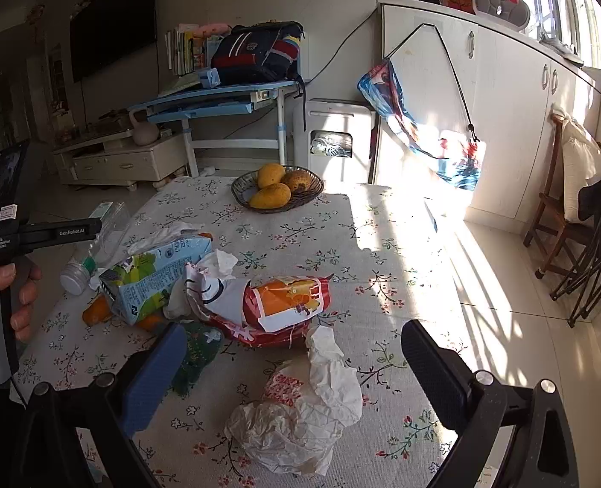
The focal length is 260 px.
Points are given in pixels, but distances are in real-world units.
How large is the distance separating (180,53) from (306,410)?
1544 millimetres

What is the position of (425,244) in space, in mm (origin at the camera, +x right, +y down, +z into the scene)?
(165, 0, 317)

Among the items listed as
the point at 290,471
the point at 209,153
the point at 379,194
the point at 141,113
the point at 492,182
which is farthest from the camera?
the point at 209,153

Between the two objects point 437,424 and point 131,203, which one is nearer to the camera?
point 437,424

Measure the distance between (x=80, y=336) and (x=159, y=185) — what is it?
1.39m

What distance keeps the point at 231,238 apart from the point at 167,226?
0.12 metres

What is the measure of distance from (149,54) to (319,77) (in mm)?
1180

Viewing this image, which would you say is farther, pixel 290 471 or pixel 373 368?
pixel 373 368

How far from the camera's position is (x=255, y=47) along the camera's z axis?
752mm

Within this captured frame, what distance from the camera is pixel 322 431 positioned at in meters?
0.13

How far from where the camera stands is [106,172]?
1.41 metres

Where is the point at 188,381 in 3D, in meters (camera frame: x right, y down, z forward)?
(-0.087, 0.107, 0.170)

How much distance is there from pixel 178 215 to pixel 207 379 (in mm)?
282

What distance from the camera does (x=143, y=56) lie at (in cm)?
119.5

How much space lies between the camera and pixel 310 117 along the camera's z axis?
1054mm

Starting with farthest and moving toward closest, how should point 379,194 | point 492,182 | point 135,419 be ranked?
point 492,182 > point 379,194 > point 135,419

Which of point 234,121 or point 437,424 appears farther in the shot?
point 234,121

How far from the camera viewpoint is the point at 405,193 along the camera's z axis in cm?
42.7

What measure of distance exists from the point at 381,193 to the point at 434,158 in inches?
28.37

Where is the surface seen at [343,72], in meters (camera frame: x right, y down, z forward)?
(0.215, -0.847, 1.077)

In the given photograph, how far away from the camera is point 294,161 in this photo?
1.23 metres

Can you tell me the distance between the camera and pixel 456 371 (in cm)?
6.8

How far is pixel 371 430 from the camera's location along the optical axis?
0.15m
